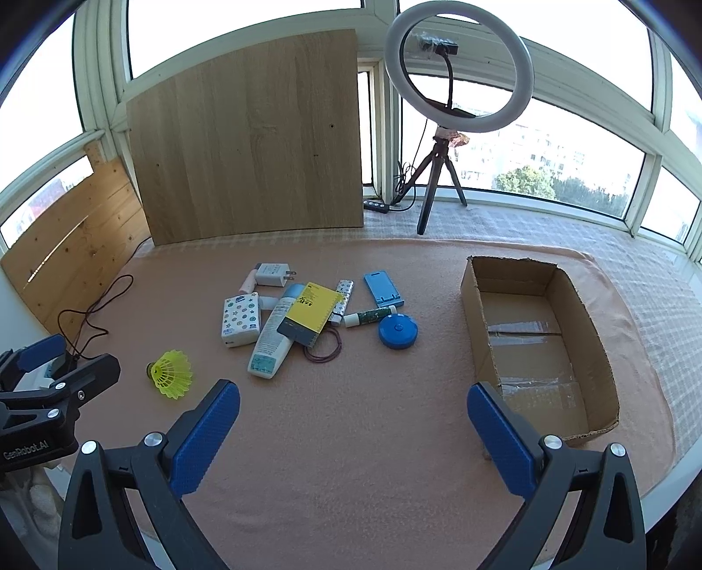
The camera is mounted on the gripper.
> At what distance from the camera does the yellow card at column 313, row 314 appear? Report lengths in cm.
It's 35.1 cm away.
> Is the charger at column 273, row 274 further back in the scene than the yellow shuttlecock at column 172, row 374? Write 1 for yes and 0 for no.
1
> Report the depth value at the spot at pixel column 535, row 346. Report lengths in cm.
Depth: 30.6 cm.
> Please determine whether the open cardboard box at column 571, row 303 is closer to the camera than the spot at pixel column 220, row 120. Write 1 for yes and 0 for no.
1
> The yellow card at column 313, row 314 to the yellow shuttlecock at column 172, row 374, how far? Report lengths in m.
Just about 0.221 m.
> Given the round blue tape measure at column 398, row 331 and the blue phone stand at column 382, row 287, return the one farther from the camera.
the blue phone stand
